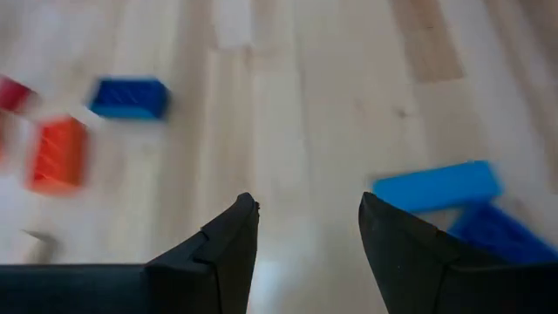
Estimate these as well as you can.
To bring the long orange block at pixel (58,160) to the middle of the view, should the image content be dragged right or left?
Answer: right
If a horizontal line sweeps up the photo from its bottom edge, which would it touch first, the long orange block at pixel (58,160) or the blue brick at pixel (128,98)?
Answer: the long orange block
